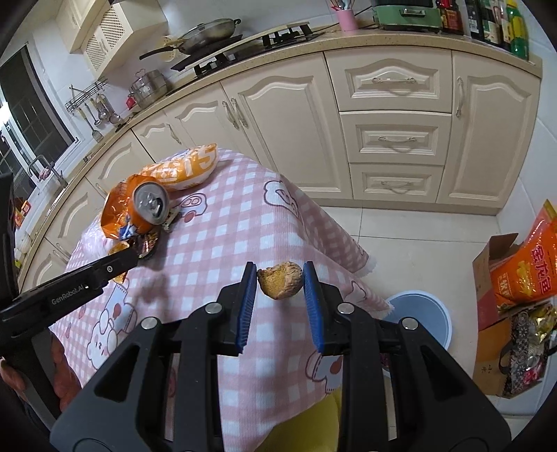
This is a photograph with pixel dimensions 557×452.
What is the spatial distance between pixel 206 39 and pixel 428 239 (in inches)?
54.98

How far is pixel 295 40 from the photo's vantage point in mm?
632

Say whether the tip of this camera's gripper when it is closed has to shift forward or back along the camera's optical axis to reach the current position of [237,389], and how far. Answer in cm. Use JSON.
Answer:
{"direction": "back", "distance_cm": 2.8}

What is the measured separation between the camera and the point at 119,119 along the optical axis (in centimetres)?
131.7

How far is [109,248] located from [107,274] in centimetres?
12.8

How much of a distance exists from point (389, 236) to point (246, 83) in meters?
0.861

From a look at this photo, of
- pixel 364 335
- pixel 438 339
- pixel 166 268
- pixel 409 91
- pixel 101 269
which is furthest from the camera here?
pixel 409 91

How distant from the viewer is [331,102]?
0.634 m

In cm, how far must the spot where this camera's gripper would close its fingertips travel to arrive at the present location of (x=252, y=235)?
6.2

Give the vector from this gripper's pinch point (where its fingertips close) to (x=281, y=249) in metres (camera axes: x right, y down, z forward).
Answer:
(0.000, -0.009, 0.036)

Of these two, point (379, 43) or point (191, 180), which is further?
point (379, 43)

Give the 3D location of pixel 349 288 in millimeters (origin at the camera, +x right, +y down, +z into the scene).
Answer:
(62, 67, 179)

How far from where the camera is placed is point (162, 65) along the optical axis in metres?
1.170

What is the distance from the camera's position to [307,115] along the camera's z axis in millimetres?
707

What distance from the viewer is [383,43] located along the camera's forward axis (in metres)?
0.404

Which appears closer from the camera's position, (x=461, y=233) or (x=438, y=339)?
(x=438, y=339)

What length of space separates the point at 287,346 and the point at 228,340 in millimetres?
70

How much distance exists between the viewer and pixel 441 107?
478 millimetres

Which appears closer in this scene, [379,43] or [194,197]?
[194,197]

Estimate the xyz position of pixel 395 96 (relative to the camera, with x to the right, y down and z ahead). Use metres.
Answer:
(0.363, -0.370, 0.528)

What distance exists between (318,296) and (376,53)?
0.667 metres

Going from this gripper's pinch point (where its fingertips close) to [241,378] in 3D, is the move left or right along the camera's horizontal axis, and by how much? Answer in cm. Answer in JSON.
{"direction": "left", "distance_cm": 2.6}

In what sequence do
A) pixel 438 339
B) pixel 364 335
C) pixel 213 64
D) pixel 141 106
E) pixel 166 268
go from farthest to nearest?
pixel 141 106
pixel 213 64
pixel 438 339
pixel 166 268
pixel 364 335

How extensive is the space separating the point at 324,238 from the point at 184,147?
3.324 feet

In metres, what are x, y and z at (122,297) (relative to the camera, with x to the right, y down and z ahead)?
(-0.186, 0.098, 0.189)

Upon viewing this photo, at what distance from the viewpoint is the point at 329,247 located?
0.344 meters

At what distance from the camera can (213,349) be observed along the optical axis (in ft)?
0.218
